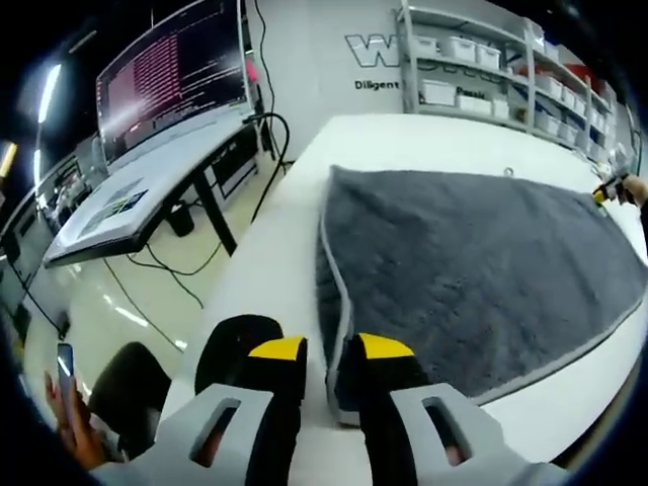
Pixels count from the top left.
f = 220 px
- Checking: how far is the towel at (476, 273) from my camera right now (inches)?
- 6.1 inches.
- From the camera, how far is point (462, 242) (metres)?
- 0.187 metres.
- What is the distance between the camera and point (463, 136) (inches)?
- 20.5 inches.
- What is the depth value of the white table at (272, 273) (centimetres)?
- 19.2 centimetres.
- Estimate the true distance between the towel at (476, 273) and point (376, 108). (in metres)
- 2.671 metres.
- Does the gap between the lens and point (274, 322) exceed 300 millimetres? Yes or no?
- No.
